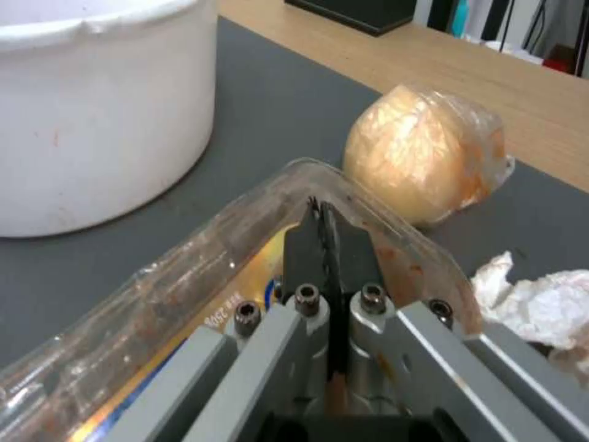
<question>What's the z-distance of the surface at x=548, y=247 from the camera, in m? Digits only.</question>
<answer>0.196</answer>
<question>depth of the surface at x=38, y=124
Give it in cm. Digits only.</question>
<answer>14.3</answer>
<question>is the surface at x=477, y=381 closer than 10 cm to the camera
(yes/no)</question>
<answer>Yes.</answer>
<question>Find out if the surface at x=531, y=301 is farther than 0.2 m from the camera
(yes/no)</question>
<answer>No.</answer>
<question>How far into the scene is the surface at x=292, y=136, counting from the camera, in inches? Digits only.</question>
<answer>10.5</answer>
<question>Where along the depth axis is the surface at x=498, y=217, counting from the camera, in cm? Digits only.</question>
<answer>21.1</answer>
